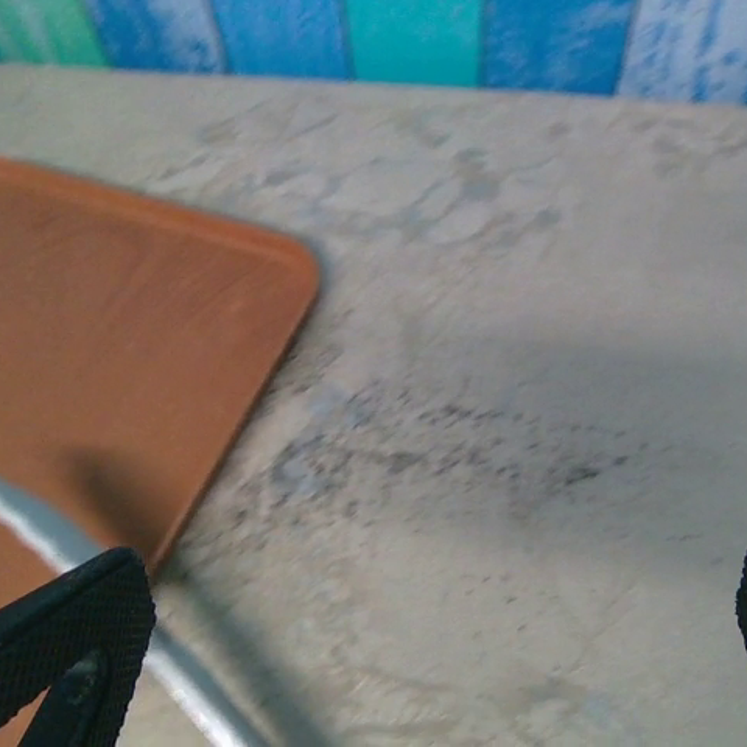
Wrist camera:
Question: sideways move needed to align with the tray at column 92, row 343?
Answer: Left 184mm

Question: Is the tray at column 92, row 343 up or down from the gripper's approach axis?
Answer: Down

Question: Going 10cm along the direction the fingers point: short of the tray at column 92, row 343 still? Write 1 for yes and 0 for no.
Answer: 1

